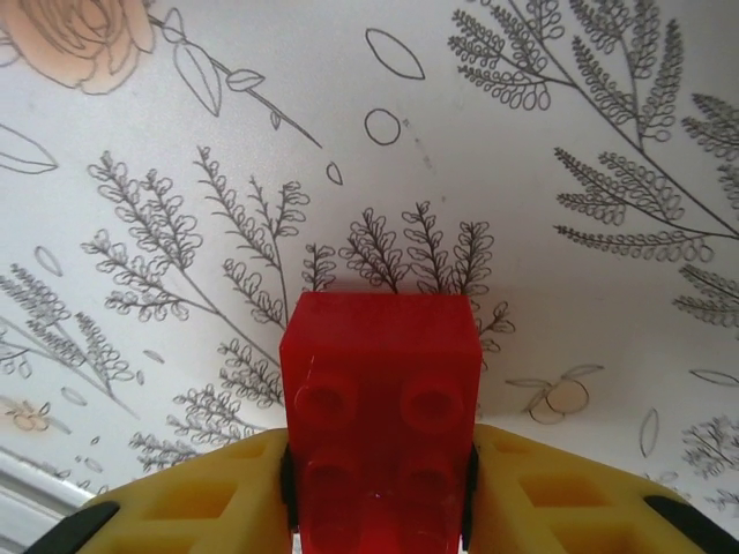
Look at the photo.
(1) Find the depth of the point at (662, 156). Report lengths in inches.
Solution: 3.0 in or so.
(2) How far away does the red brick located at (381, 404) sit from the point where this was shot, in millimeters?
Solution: Approximately 75 mm.
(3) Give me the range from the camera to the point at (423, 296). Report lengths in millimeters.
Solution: I'd estimate 88 mm.
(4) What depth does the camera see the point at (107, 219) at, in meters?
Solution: 0.089 m or so.
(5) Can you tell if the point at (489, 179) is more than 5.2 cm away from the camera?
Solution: Yes.
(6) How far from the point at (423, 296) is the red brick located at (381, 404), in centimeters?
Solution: roughly 2.3 cm
